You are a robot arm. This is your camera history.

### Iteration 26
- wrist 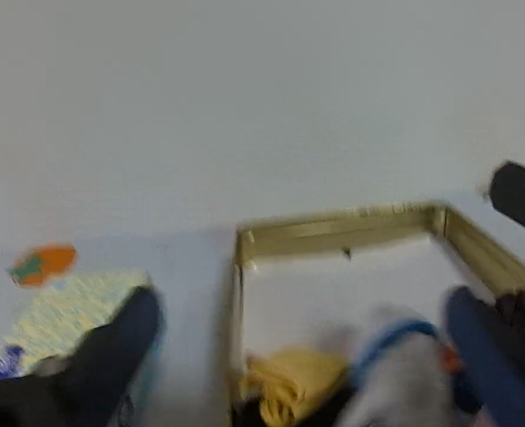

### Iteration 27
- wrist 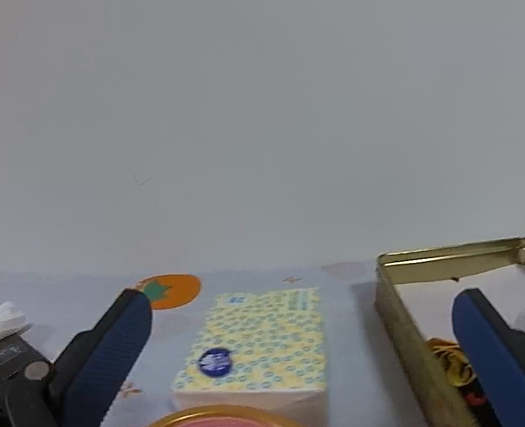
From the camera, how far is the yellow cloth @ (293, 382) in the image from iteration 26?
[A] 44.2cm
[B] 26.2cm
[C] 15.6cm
C
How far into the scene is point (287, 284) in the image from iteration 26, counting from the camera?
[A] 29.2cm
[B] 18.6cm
A
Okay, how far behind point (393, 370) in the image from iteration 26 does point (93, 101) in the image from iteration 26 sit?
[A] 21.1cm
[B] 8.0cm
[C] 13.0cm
A
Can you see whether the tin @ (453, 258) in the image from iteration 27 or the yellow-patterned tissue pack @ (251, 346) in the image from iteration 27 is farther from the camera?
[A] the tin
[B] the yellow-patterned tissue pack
A
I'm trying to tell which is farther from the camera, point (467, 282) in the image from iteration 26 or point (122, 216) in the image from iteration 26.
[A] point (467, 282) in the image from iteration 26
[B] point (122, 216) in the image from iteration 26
B
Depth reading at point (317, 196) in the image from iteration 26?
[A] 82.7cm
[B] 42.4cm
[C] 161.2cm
B
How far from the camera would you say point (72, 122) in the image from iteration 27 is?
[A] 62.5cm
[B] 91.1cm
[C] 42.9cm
C
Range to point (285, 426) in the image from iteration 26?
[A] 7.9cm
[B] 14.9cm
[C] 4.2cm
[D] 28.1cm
B
